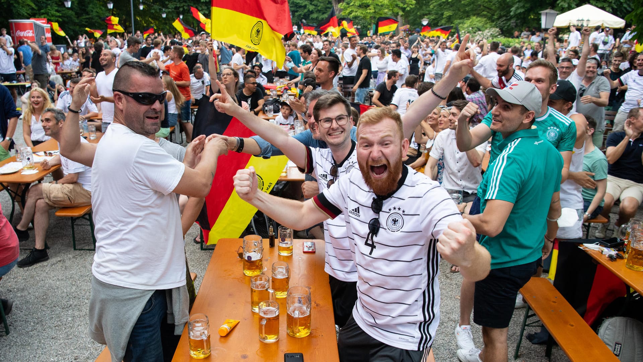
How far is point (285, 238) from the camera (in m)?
3.221
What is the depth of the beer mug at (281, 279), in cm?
267.0
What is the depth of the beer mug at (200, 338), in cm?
214.5
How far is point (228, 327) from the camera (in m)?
2.336
